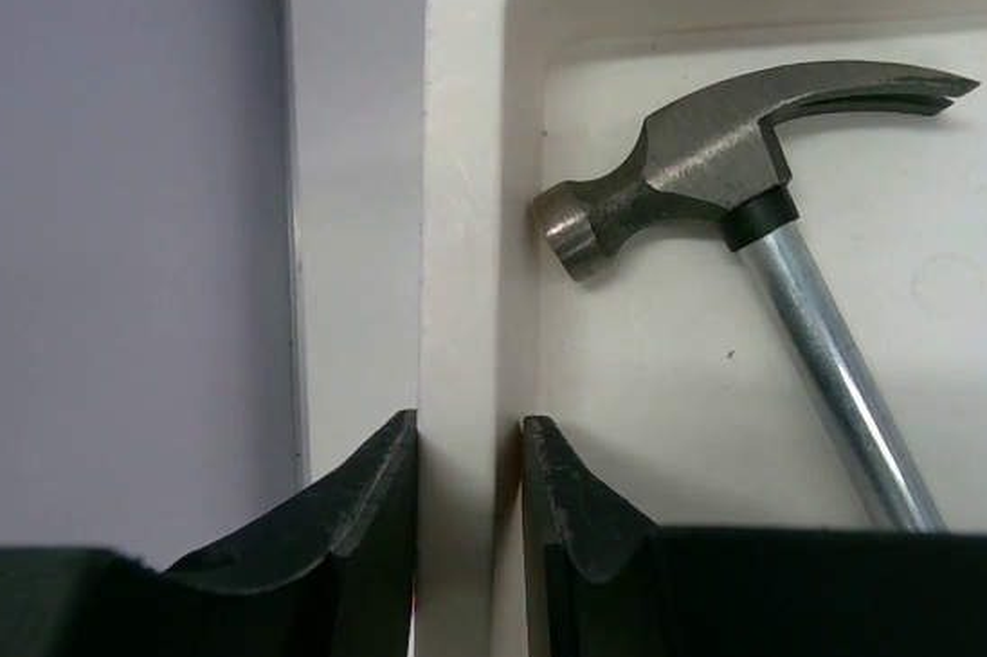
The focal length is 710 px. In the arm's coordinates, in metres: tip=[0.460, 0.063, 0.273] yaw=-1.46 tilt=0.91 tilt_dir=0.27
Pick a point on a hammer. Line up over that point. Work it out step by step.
Hammer: at (706, 162)
Going straight down, the gripper lands at: (470, 429)
Offset right in the image ~ 0.047 m
Offset up in the image ~ 0.052 m
Image right, in the arm's axes = (cos(yaw), sin(yaw)) = (cos(-1.46), sin(-1.46)) = (0.111, -0.994)
Image up, in the arm's axes = (-sin(yaw), cos(yaw)) = (0.994, 0.111)
Move = offset right * image right + offset up * image up = 0.047 * (0.111, -0.994) + 0.052 * (0.994, 0.111) = (0.057, -0.041) m
Target = tip + move = (0.460, 0.063) + (0.057, -0.041) = (0.517, 0.022) m
Length of the move = sqrt(0.057**2 + (-0.041)**2) = 0.070 m
Lined up before moving (within 0.02 m)? 0.070 >= 0.02, so no
